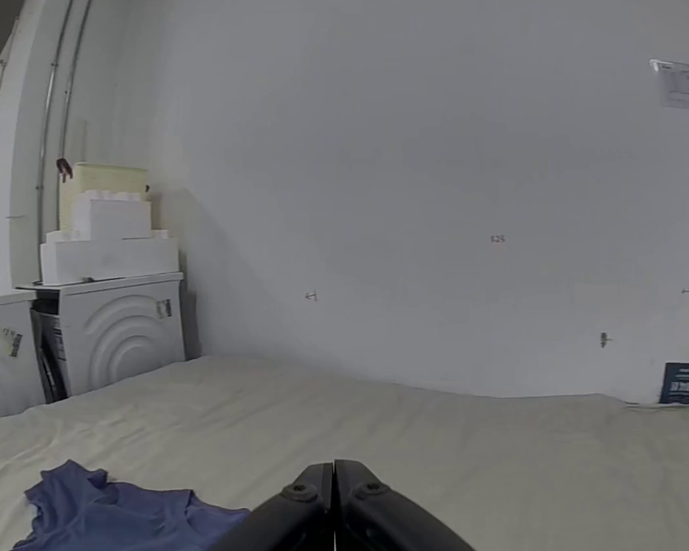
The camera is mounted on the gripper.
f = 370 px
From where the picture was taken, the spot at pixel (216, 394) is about 0.999m away.
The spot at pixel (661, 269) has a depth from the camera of 0.812m.
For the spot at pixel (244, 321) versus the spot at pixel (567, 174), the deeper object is the spot at pixel (244, 321).
